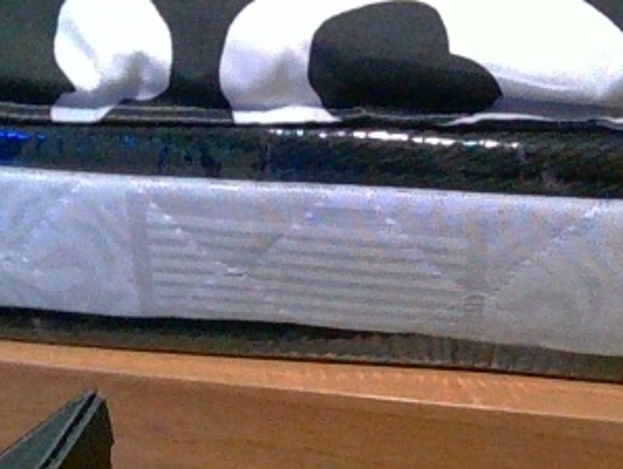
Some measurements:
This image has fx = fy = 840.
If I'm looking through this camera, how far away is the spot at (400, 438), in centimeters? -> Its depth is about 26.0 cm.
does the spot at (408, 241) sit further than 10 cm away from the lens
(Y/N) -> Y.
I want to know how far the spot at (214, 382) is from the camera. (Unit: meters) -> Looks like 0.264 m.
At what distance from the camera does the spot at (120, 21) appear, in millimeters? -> About 253 mm.
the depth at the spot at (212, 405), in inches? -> Approximately 10.5 in.
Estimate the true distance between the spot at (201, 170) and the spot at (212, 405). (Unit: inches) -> roughly 2.9 in
